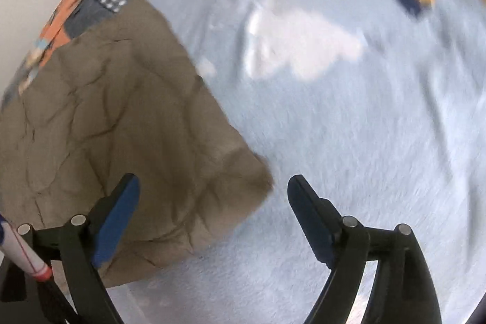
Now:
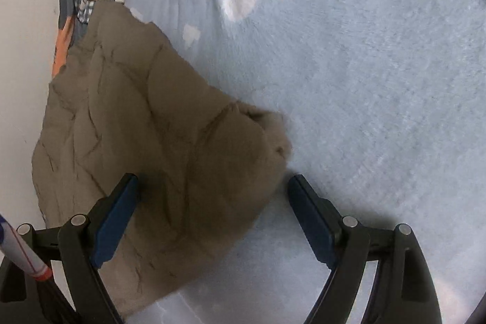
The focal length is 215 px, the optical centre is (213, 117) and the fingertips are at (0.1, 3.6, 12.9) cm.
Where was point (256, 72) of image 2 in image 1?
[255, 123]
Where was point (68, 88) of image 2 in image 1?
[76, 63]
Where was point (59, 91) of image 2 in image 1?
[65, 61]
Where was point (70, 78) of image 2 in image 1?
[82, 55]
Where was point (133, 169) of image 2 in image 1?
[138, 171]
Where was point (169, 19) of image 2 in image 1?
[186, 43]
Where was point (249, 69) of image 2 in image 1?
[251, 119]
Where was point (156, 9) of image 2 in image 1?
[175, 26]
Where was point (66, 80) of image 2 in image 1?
[77, 54]
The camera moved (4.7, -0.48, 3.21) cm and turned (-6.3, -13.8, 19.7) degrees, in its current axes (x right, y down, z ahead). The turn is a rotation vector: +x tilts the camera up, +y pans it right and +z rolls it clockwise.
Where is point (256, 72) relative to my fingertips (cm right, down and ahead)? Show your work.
Same point in image 1: (255, 123)
Lens distortion: small
Without the rotation = (255, 123) rotated by (6.3, 13.8, -19.7) degrees = (307, 74)
Disparity in x = 307 − 256 = 51 px
Pixels from centre = 307 − 213 = 94 px
Depth = (focal length × move right − pixels from centre × move ahead) / disparity = (215 × 4.7 − 94 × 3.21) / 51 = (1010.5 − 301.74) / 51 = 708.76 / 51 = 13.9 cm
Right of the camera ≈ 2.9 cm
Down from the camera ≈ -3.0 cm
Offset = (right, down, depth) − fingertips = (2.9, -3.0, 13.9) − (0.1, 3.6, 12.9) = (2.8, -6.6, 1.0) cm
If I closed now, would that point be between the fingertips? no
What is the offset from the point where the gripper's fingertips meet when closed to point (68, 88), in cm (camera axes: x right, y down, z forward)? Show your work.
Same point in image 1: (76, 63)
Lens distortion: significant, but it mostly cancels in the depth
Without the rotation = (76, 63) rotated by (6.3, 13.8, -19.7) degrees = (125, 82)
Disparity in x = 125 − 68 = 57 px
Pixels from centre = 125 − 213 = -88 px
Depth = (focal length × move right − pixels from centre × move ahead) / disparity = (215 × 4.7 − (-88) × 3.21) / 57 = (1010.5 − (-282.48)) / 57 = 1292.98 / 57 = 22.7 cm
Right of the camera ≈ -18.5 cm
Down from the camera ≈ -3.6 cm
Offset = (right, down, depth) − fingertips = (-18.5, -3.6, 22.7) − (0.1, 3.6, 12.9) = (-18.6, -7.2, 9.8) cm
If I closed now, would that point be between the fingertips? no
